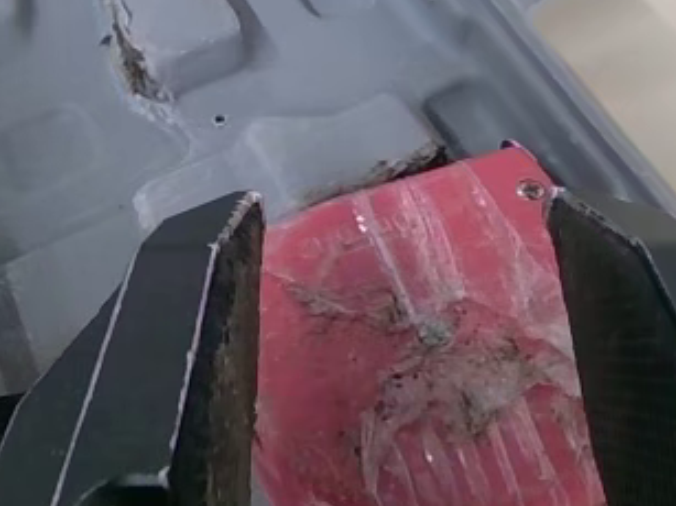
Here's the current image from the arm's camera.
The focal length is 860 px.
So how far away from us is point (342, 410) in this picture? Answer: 11.6 centimeters
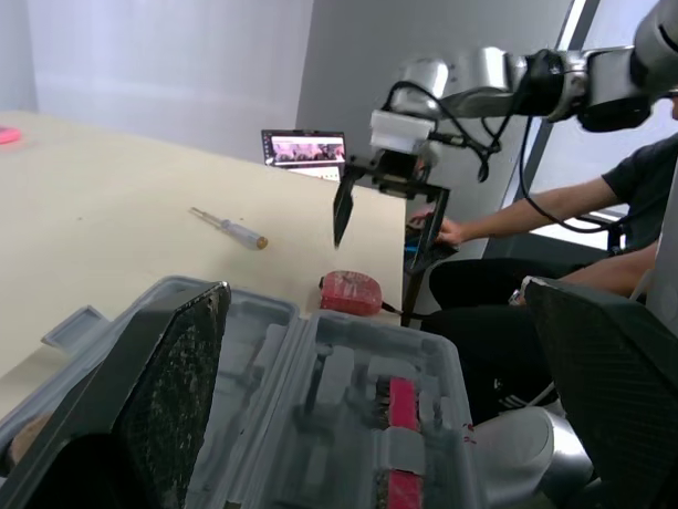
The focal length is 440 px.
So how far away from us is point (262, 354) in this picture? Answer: 29.4 centimeters
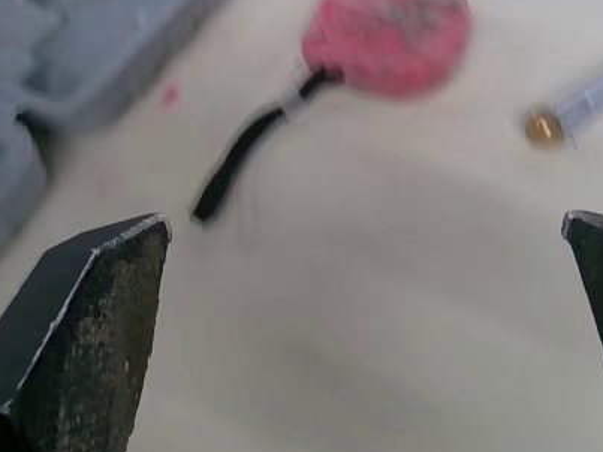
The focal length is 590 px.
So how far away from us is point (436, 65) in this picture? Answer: 20.8 centimeters
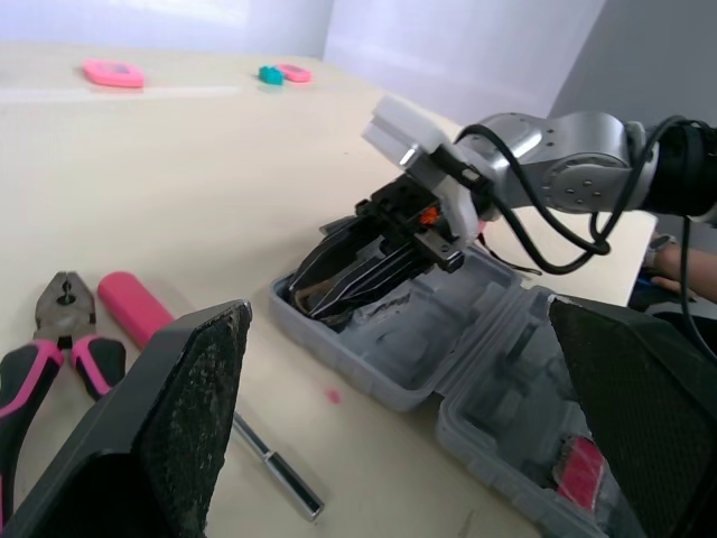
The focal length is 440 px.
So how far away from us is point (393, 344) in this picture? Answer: 27.0 centimeters
